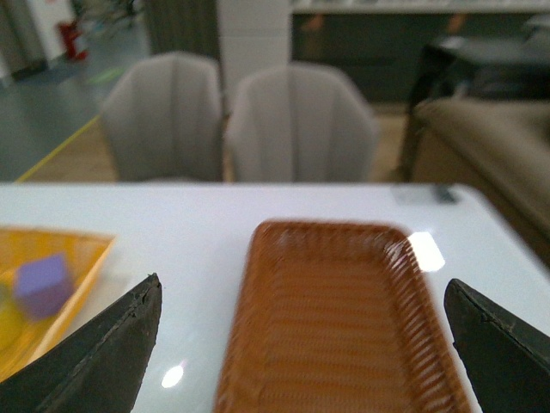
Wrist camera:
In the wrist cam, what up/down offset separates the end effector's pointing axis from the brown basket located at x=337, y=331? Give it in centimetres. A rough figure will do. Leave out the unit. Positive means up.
-29
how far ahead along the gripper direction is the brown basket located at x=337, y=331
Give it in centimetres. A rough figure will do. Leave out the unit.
23
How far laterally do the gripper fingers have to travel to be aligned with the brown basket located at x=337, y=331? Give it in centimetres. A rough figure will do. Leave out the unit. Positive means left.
-7
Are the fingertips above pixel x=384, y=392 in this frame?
yes
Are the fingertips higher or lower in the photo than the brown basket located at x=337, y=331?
higher
